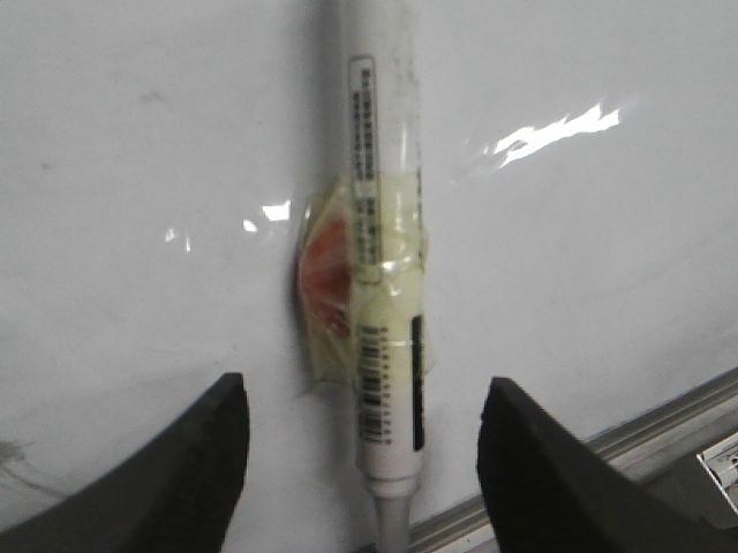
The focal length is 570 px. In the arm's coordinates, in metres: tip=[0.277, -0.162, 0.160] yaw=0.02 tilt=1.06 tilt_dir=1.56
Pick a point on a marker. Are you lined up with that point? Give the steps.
Marker: at (388, 267)
Going straight down, the gripper lands at: (367, 415)
Error right in the picture ~ 0.001 m
Error up in the picture ~ 0.021 m
Picture right, in the arm's axes = (cos(yaw), sin(yaw)) = (cos(0.02), sin(0.02)) = (1.000, 0.020)
Picture up, in the arm's axes = (-sin(yaw), cos(yaw)) = (-0.020, 1.000)
Move = error right * picture right + error up * picture up = 0.001 * (1.000, 0.020) + 0.021 * (-0.020, 1.000) = (0.001, 0.021) m
New position = tip + move = (0.277, -0.162) + (0.001, 0.021) = (0.278, -0.141) m
Length of the move = sqrt(0.001**2 + 0.021**2) = 0.021 m
Lined up (within 0.02 m)? 0.021 >= 0.02, so no
